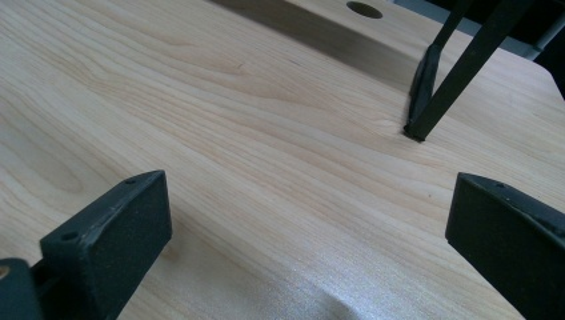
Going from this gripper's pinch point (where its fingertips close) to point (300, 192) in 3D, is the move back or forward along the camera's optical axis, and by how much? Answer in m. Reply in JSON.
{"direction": "forward", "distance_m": 0.037}

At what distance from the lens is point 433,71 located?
0.276m

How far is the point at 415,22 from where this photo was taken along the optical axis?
1.291 ft

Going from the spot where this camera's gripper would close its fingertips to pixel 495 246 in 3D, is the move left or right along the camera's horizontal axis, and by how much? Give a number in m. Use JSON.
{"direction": "right", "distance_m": 0.048}

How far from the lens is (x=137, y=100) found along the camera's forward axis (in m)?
0.168

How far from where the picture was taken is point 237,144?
162 millimetres

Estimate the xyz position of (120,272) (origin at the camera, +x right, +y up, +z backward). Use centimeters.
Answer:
(-3.6, -2.5, -6.4)

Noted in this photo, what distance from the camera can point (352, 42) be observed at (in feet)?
0.970

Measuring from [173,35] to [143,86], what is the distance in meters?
0.070

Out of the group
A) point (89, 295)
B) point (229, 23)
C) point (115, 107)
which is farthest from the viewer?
point (229, 23)

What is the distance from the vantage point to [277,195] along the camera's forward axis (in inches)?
5.69

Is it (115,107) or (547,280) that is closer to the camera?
(547,280)

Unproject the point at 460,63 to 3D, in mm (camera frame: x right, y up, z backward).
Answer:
(99, 54, -160)

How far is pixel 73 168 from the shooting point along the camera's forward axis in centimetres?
12.9

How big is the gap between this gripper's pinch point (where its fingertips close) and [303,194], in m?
0.038

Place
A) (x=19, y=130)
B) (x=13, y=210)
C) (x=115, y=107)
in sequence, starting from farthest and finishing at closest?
(x=115, y=107)
(x=19, y=130)
(x=13, y=210)

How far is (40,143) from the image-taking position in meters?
0.134

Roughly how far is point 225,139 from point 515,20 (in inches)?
6.26

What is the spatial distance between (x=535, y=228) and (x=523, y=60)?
44.6 cm

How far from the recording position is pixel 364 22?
34.6 centimetres

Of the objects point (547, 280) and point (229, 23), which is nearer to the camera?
point (547, 280)

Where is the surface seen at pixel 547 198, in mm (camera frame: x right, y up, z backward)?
(177, -26, -193)

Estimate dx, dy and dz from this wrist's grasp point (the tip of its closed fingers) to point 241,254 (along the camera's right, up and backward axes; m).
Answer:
(-0.026, -0.033, -0.008)

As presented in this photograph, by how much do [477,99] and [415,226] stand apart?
19.1 centimetres

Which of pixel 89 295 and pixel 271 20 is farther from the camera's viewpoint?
pixel 271 20
